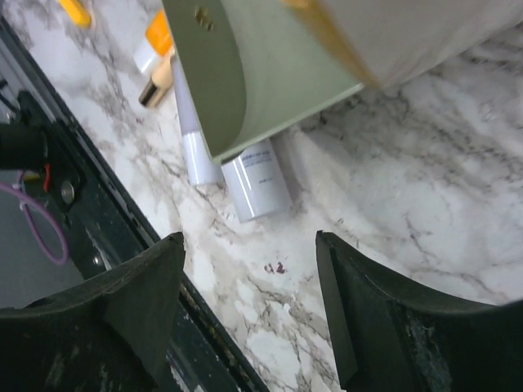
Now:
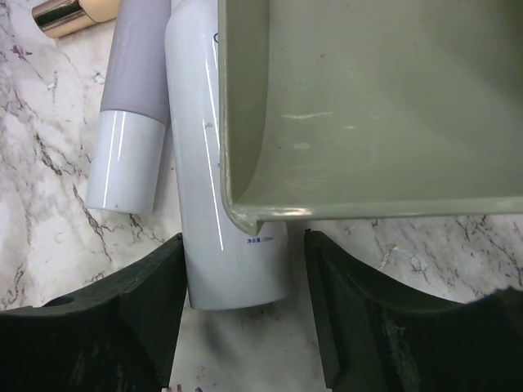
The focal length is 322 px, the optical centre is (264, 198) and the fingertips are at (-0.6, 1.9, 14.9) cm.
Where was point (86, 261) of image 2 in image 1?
[206, 216]
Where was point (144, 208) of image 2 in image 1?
[218, 177]
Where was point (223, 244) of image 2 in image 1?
[250, 186]
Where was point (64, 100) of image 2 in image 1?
[166, 136]
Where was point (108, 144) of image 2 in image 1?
[190, 150]
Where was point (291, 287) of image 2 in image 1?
[291, 198]
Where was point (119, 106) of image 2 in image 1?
[188, 130]
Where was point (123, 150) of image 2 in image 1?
[198, 151]
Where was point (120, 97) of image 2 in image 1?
[187, 125]
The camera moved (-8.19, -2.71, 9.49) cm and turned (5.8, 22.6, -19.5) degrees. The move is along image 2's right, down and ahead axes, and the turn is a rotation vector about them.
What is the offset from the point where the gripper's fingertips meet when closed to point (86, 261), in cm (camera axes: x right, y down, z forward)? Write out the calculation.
Match in image 1: (206, 216)
Lens distortion: small
Corrected for the turn = (206, 216) rotated by (-5.8, -22.6, 19.5) degrees = (48, 206)
Disparity in y = 206 − 261 = -55 px
Pixels from centre = 206 − 198 = 8 px
Depth = (focal length × move down − pixels from centre × move ahead) ÷ disparity = (322 × (-2.71) − 8 × 9.49) ÷ (-55) = (-872.62 − 75.92) ÷ (-55) = -948.54 ÷ (-55) = 17.2 cm
Right of the camera ≈ -9.6 cm
Down from the camera ≈ 3.5 cm
From the fingertips = (right, down, depth) − fingertips = (-9.6, 3.5, 17.2) − (-0.6, 1.9, 14.9) = (-9.0, 1.6, 2.3) cm
Between the fingers? no
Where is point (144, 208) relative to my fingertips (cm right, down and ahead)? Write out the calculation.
Match in image 1: (218, 177)
Lens distortion: small
Corrected for the turn = (218, 177) rotated by (-5.8, -22.6, 19.5) degrees = (82, 169)
Disparity in x = 82 − 144 = -62 px
Pixels from centre = 82 − 264 = -182 px
Depth = (focal length × move right − pixels from centre × move ahead) ÷ disparity = (322 × (-8.19) − (-182) × 9.49) ÷ (-62) = (-2637.18 − (-1727.18)) ÷ (-62) = -910 ÷ (-62) = 14.7 cm
Right of the camera = (x − centre x) × depth ÷ focal length = (144 − 264) × 14.7 ÷ 322 = -5.5 cm
Down from the camera = (y − centre y) × depth ÷ focal length = (208 − 198) × 14.7 ÷ 322 = 0.5 cm
From the fingertips = (right, down, depth) − fingertips = (-5.5, 0.5, 14.7) − (-0.6, 1.9, 14.9) = (-4.9, -1.4, -0.2) cm
Between the fingers? maybe
